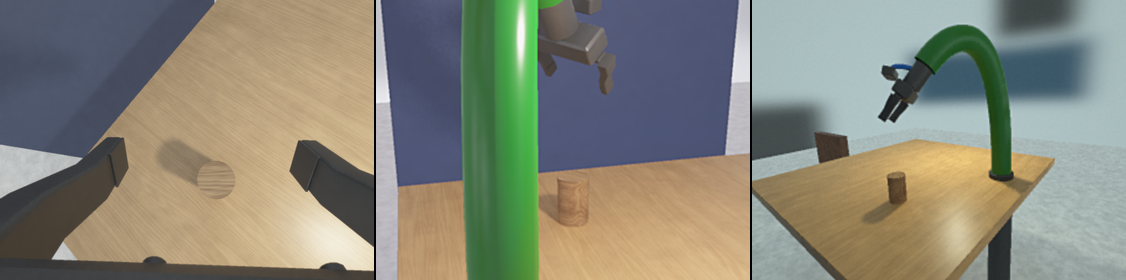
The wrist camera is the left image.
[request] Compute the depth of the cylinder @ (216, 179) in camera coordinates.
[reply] 265 mm
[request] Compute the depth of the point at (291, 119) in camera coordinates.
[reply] 342 mm
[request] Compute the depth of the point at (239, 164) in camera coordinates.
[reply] 342 mm
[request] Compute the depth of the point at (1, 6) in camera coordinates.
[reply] 357 mm
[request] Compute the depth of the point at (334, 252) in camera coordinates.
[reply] 289 mm
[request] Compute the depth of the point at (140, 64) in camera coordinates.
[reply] 737 mm
